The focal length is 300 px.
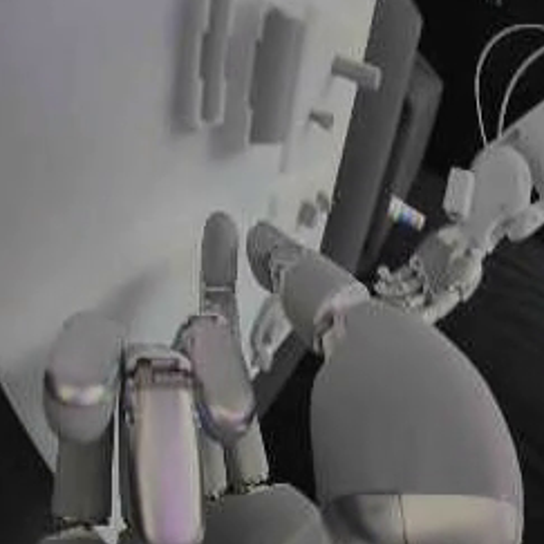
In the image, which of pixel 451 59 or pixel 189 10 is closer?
pixel 189 10

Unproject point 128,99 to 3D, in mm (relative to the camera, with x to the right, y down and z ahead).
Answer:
(-58, -58, 109)

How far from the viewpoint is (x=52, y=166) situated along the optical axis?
91mm

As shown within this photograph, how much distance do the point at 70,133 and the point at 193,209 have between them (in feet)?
0.272

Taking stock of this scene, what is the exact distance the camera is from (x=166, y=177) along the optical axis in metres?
0.143

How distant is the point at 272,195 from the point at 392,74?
0.373 metres

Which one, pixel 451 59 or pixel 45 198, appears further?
pixel 451 59

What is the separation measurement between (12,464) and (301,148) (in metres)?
0.265

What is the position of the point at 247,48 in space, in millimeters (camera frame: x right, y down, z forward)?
(-13, -102, 154)

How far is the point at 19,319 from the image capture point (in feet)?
0.305

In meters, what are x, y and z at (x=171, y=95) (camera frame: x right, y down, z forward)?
(-0.046, -0.066, 0.126)

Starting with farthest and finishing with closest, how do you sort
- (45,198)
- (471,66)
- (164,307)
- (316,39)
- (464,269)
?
(471,66) > (464,269) > (316,39) > (164,307) > (45,198)

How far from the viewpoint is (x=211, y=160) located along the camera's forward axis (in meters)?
0.167

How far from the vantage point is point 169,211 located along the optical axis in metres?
0.152

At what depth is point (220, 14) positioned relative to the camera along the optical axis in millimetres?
123

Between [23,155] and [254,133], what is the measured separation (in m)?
0.111

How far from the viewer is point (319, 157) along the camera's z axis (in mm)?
295

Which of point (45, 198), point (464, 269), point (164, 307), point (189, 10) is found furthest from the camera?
point (464, 269)

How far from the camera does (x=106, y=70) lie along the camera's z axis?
0.096m

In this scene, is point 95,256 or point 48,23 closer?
point 48,23

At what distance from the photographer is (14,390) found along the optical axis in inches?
3.75

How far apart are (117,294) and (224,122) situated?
96 mm

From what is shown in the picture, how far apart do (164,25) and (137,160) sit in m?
0.049
